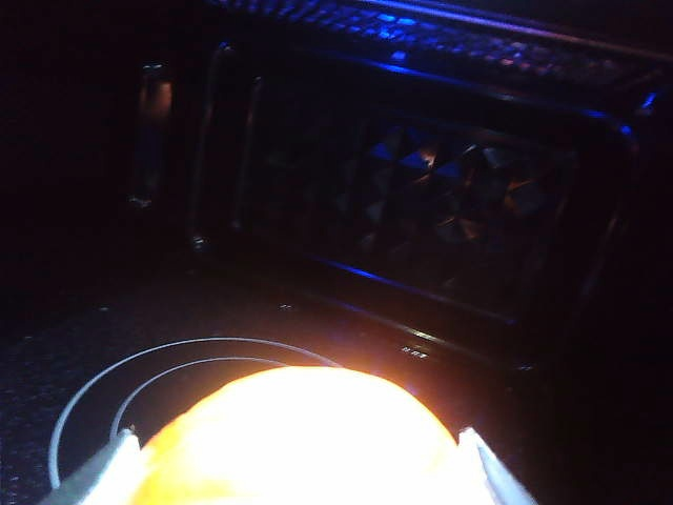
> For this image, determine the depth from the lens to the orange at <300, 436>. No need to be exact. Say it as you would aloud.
nine centimetres
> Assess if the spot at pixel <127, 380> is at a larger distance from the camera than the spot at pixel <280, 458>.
yes
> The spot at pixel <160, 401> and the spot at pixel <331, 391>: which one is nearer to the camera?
the spot at pixel <331, 391>
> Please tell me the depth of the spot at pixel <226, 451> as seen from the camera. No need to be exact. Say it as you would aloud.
eight centimetres
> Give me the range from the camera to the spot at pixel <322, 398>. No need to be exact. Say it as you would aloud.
ten centimetres
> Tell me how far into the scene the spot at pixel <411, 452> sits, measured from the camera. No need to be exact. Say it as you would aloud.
nine centimetres
